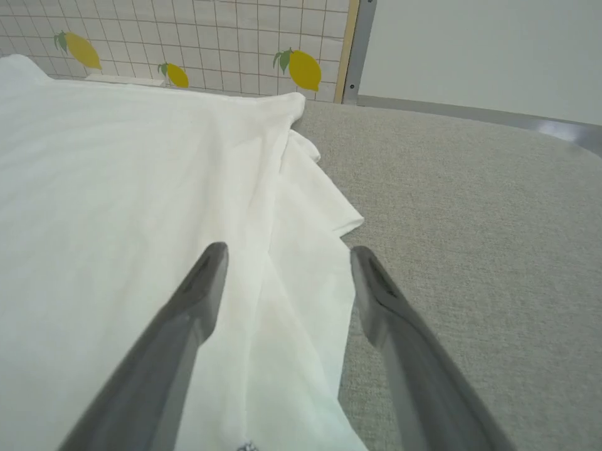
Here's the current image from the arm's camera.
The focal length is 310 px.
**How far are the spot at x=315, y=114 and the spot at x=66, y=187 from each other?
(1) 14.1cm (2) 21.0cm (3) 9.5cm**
2

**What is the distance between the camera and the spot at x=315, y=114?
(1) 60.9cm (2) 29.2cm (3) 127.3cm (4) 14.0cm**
2

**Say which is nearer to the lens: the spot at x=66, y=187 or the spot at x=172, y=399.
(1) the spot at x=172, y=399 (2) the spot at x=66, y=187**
1

